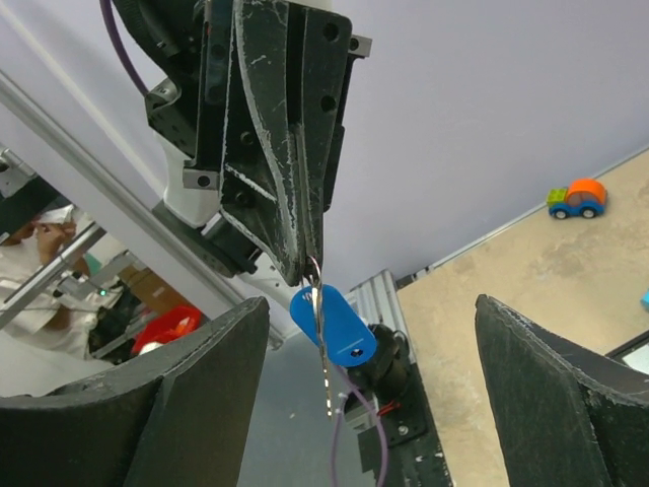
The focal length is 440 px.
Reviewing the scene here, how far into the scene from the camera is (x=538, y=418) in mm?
86

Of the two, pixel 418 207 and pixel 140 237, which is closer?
pixel 418 207

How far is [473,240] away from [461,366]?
33.3 cm

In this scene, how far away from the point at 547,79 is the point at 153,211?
682 millimetres

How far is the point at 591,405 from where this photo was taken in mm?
64

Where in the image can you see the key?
[337, 325]

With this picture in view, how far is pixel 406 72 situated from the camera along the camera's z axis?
740mm

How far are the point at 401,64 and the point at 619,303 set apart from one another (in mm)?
510

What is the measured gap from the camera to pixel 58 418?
0.056 m

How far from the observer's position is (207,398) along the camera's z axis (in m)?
0.100

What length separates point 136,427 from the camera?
0.073 meters

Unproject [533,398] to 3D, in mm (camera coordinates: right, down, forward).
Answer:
(45, 33, 89)

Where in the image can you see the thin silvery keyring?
[315,268]

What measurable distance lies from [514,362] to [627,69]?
2.899ft

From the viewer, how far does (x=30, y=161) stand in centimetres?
90.8

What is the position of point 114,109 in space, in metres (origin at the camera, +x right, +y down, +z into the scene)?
(-0.369, -0.238, 0.824)

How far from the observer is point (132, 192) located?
82.0cm

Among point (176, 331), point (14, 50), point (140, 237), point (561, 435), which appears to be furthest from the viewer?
point (176, 331)
